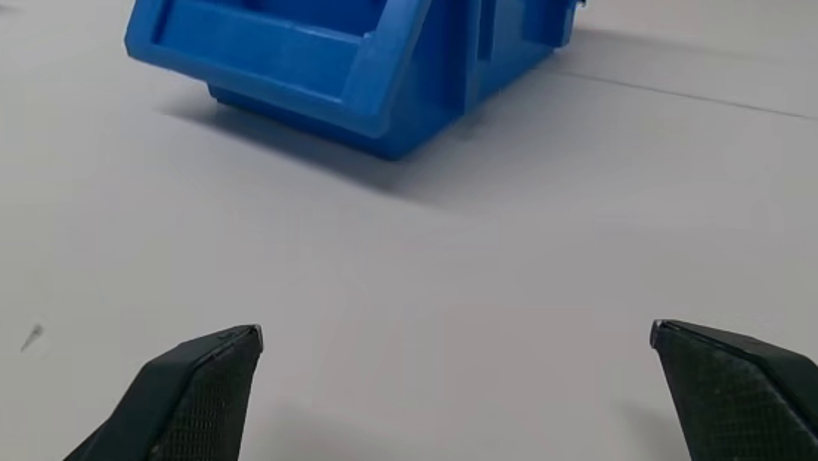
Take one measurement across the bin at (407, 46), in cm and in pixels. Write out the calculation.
Actual span ~ 17.2 cm
Edges: (127, 46), (560, 46)
Apparent span = 560 - 127 = 433 px
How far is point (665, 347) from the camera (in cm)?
9.9
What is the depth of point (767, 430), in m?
0.071
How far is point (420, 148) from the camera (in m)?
0.211
